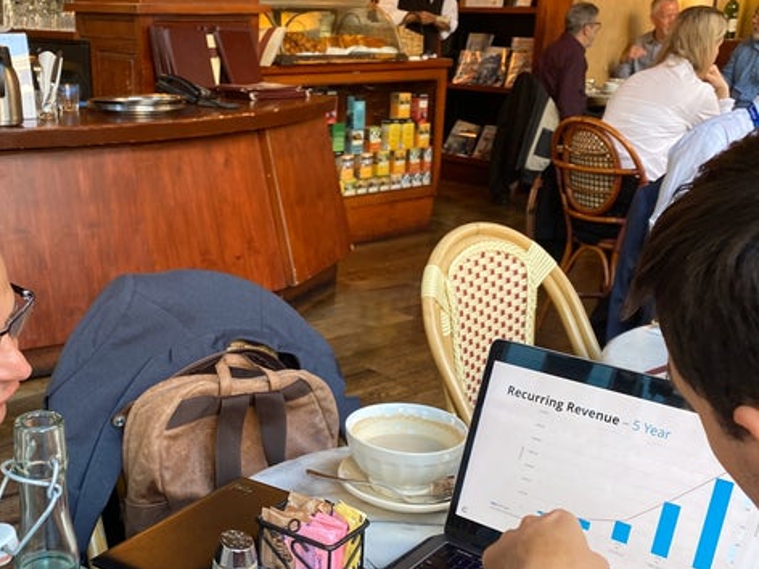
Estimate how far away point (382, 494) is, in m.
1.276
